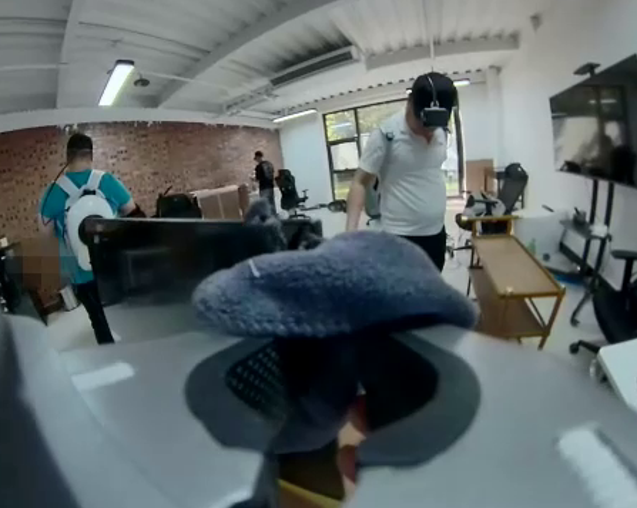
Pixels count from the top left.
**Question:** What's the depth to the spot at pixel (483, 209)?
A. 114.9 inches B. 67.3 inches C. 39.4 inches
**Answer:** B.

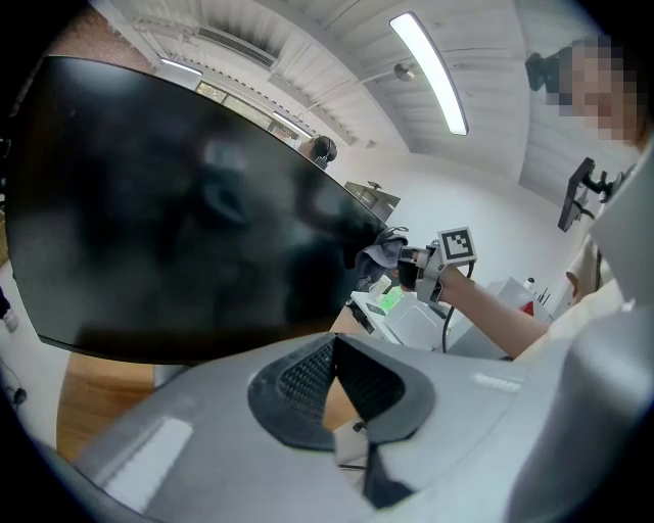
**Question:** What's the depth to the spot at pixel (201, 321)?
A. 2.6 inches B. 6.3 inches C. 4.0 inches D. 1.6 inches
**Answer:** B.

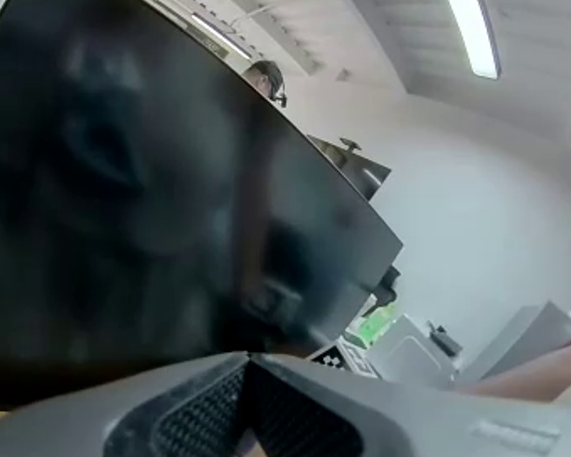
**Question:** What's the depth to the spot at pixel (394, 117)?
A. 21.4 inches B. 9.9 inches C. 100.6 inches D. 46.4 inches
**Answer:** C.

